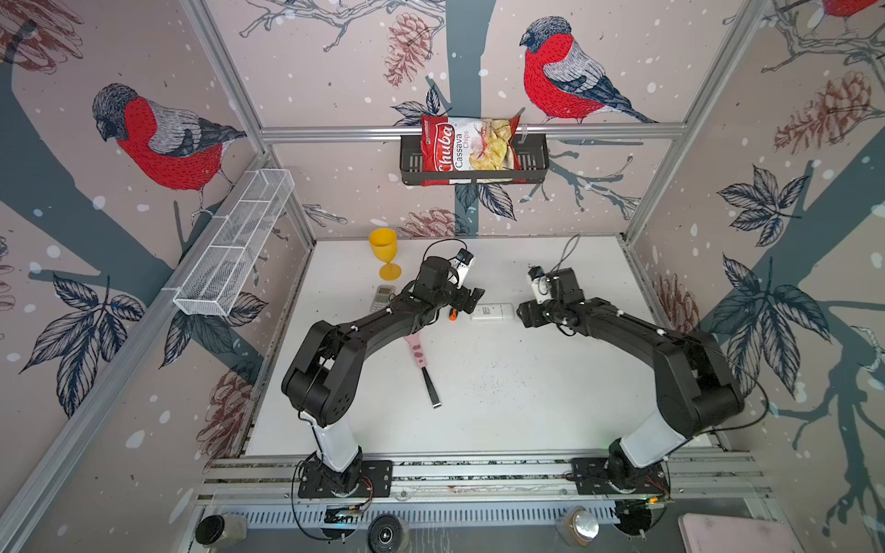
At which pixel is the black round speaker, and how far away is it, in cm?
(386, 533), 59.0 cm
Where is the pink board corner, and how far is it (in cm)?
(702, 533), 66.2 cm
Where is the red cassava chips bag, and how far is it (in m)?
(449, 142), 0.884 m
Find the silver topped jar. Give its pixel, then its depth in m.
(578, 526), 0.601 m
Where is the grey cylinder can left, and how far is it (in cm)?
(221, 529), 61.4 cm
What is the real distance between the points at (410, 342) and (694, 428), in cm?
67.6
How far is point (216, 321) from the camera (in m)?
0.81
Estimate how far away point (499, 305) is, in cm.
103.0
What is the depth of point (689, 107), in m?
0.91
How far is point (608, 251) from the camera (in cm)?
120.2
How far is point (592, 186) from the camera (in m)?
1.13
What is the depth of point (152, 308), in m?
0.62
